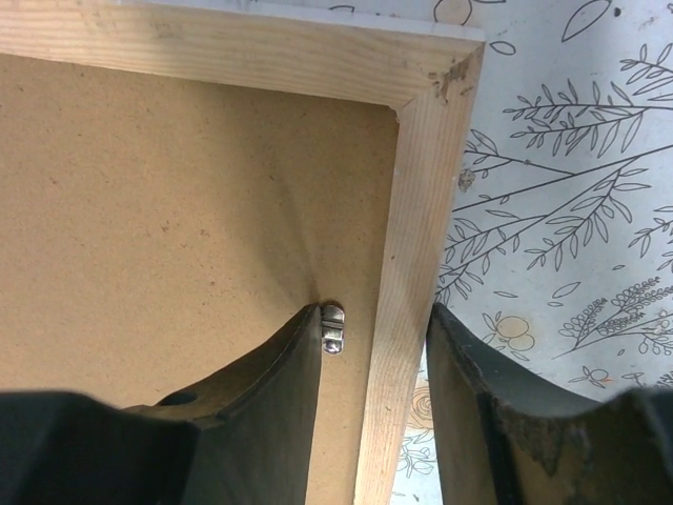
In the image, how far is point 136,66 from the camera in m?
0.12

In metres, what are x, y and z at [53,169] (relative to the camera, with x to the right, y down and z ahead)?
(-0.087, -0.025, 0.147)

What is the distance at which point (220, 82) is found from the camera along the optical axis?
0.394 feet

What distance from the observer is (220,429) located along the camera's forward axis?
0.06 m

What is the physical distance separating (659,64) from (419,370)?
115 millimetres

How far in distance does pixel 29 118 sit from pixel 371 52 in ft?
0.34

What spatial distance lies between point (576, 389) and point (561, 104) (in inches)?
4.05

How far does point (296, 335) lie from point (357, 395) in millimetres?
77

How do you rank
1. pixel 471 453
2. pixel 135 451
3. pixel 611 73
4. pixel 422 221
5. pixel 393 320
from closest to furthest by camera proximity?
pixel 135 451, pixel 471 453, pixel 611 73, pixel 422 221, pixel 393 320

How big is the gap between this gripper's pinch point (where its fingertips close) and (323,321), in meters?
0.02

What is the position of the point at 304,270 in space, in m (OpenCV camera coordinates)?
(-0.010, 0.006, 0.149)

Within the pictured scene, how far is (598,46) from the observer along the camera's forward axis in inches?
3.90

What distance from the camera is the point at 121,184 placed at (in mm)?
144

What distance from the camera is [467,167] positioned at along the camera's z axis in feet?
0.40

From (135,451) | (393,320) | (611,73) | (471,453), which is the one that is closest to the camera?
(135,451)

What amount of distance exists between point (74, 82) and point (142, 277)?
6.5cm

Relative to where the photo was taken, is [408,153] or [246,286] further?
[246,286]

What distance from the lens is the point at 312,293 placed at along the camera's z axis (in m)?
0.15

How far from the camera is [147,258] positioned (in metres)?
0.16

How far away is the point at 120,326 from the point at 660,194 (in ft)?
0.61

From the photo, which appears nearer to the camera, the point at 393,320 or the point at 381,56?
the point at 381,56

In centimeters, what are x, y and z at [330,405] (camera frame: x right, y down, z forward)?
(-0.2, 6.2, 18.4)

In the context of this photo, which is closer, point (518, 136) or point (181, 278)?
point (518, 136)

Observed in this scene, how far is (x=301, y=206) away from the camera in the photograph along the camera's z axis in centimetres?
13.6

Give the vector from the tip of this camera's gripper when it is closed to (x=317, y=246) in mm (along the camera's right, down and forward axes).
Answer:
(-18, -22, -6)

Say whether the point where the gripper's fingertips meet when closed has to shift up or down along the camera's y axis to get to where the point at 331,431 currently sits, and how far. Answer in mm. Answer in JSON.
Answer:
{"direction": "down", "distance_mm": 56}

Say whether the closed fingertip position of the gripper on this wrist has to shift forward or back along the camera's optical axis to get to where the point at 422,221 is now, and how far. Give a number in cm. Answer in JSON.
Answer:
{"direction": "back", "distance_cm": 1.9}
